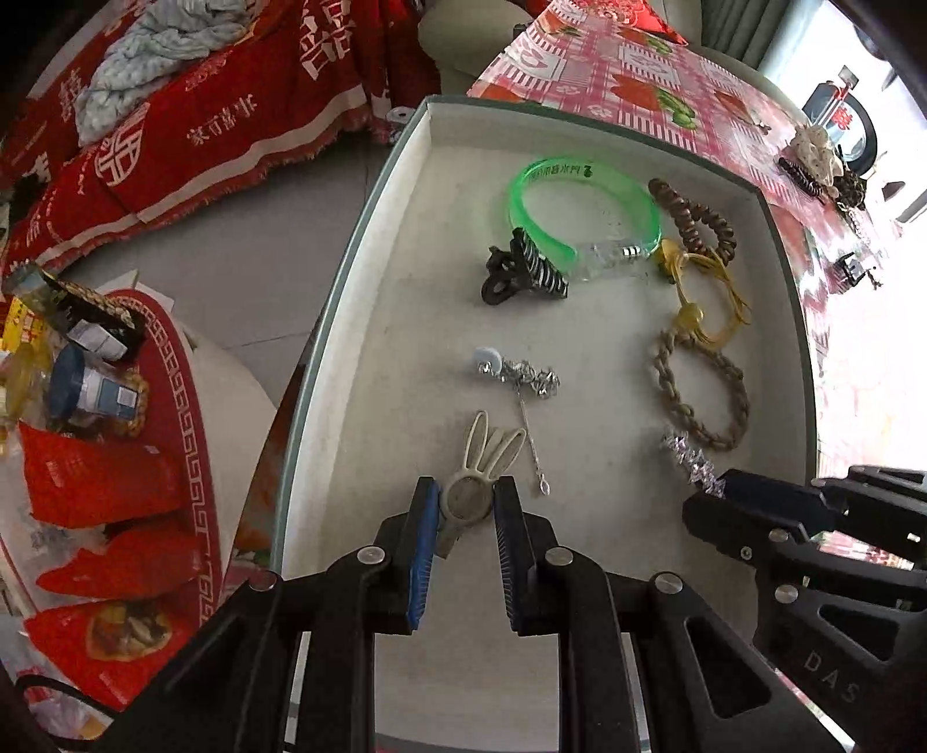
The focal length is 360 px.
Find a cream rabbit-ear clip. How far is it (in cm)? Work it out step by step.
Position in the image: (484, 470)
Edges: (439, 555), (500, 429)
Size in the image = sqrt((500 - 439)^2 + (555 - 429)^2) = 140 px
Actual size: about 5.2 cm
Distance from the camera = focal length * actual size / size in the image = 360 * 5.2 / 140 = 13.4 cm
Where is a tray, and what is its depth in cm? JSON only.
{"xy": [360, 325], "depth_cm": 13.7}
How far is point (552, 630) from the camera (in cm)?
6.5
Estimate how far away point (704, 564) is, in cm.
11.9
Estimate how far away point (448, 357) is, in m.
0.14
